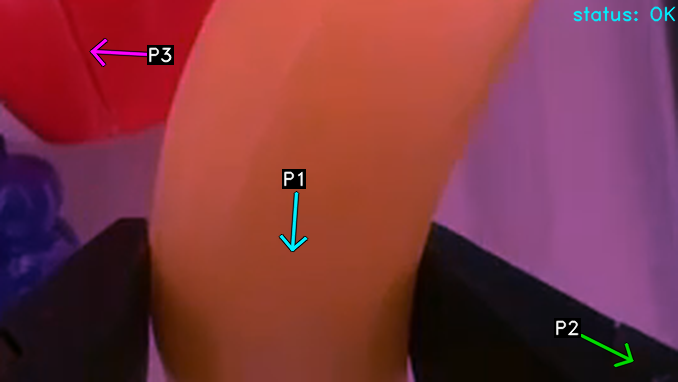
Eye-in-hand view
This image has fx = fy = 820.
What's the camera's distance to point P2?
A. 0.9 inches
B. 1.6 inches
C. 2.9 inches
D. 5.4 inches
C
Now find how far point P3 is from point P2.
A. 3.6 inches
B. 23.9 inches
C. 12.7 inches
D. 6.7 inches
A
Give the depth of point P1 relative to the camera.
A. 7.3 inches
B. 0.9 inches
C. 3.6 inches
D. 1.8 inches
C
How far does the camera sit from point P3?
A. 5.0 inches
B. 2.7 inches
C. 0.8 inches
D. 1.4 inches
A
